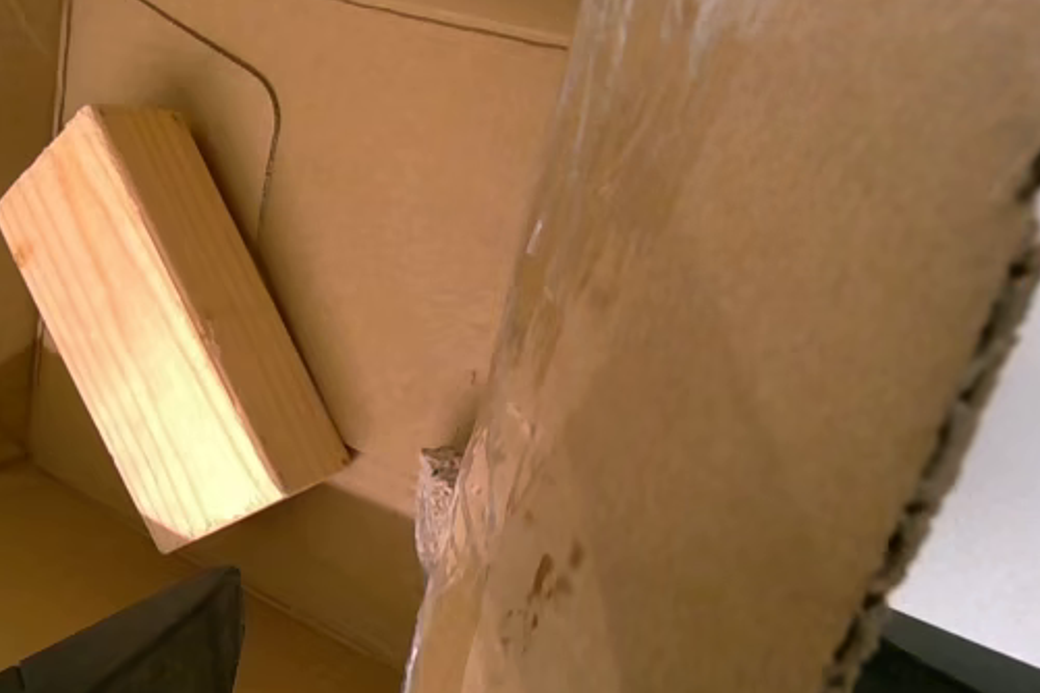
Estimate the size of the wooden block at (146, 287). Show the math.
Actual size ≈ 12.4 cm
Opposite edges: (67, 126), (256, 509)
Size in pixels = √((256 − 67)² + (509 − 126)²) = 427 px
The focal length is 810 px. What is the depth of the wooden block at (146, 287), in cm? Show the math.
Depth = focal length × actual size / size in pixels = 810 × 12.4 / 427 = 23.5 cm
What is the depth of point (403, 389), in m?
0.249
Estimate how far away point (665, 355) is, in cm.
7.2
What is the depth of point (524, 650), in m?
0.093
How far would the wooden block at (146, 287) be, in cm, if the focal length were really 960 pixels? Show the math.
Depth = focal length × actual size / size in pixels = 960 × 12.4 / 427 = 27.9 cm
